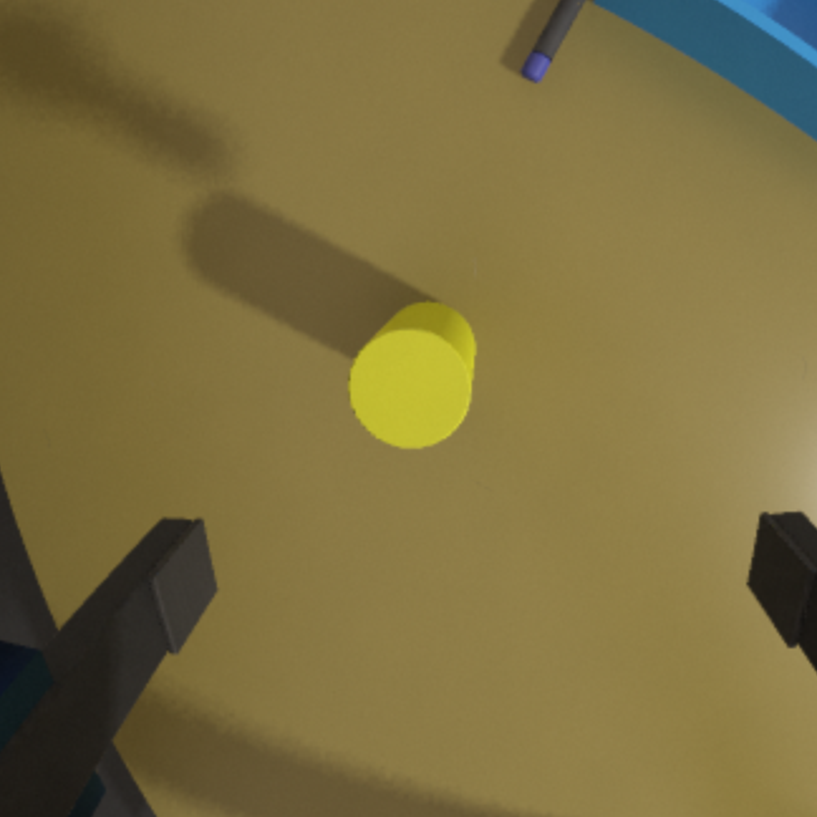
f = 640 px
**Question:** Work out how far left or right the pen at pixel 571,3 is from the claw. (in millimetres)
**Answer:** Probably 30 millimetres to the right.

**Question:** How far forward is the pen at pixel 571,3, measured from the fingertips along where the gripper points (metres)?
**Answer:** Approx. 0.112 metres.

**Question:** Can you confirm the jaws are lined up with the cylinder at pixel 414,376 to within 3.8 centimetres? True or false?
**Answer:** true

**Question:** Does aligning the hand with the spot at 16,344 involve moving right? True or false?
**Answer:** false

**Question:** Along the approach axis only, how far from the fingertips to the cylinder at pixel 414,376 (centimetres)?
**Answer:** The cylinder at pixel 414,376: 6.1 centimetres.

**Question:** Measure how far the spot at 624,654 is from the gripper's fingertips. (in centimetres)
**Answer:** About 17.7 centimetres straight-line.

